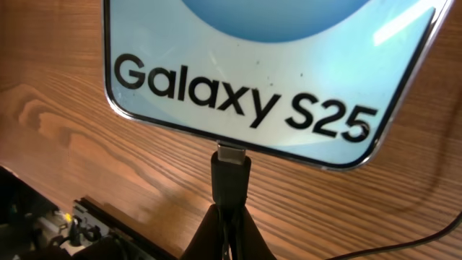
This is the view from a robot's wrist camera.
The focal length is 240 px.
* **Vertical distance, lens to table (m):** 0.27
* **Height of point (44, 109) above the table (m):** 0.00
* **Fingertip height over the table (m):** 0.19
